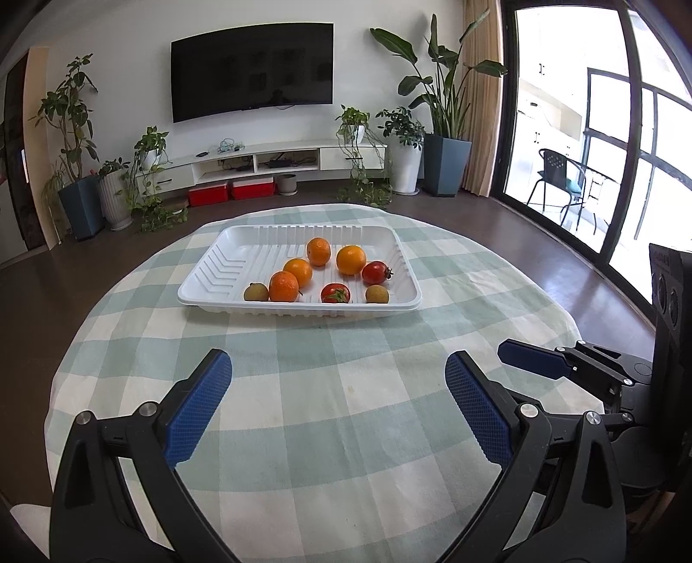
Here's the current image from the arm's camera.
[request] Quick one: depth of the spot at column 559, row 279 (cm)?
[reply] 124.7 cm
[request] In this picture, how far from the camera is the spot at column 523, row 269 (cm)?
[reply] 132.3 cm
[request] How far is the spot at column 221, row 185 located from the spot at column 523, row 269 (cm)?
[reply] 224.2 cm
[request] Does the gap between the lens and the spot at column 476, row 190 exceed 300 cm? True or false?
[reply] False
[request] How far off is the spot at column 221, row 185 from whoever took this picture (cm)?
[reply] 192.1 cm
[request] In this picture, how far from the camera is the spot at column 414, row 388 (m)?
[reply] 0.215 m
